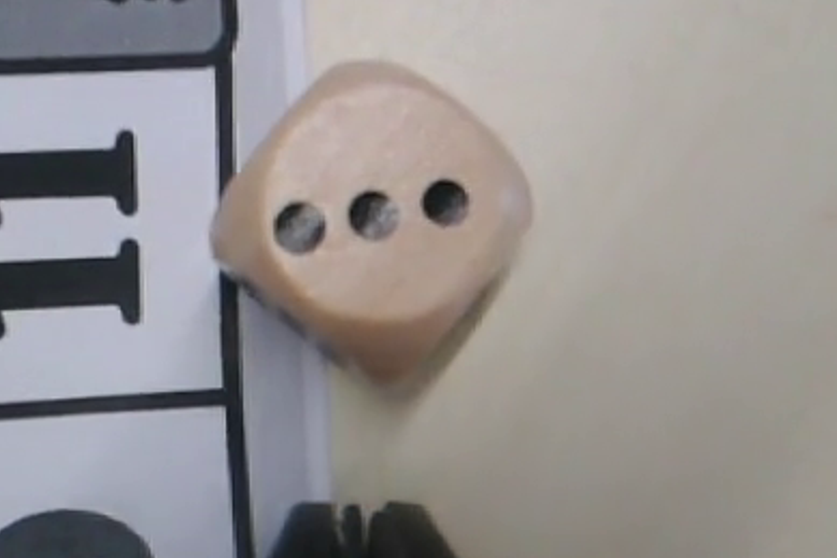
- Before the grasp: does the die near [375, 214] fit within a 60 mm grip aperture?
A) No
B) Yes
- B) Yes
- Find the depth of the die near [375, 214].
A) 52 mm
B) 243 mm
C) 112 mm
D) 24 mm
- C) 112 mm
